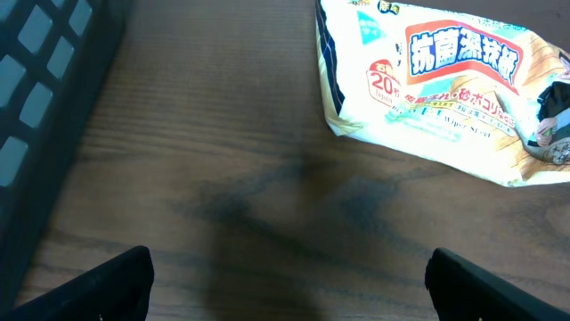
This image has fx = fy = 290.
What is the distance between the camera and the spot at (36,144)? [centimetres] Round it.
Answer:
18
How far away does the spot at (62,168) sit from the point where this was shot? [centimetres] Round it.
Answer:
20
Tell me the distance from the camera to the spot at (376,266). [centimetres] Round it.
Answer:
17
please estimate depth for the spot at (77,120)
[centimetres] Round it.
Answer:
21
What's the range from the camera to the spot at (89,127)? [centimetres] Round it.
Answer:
21
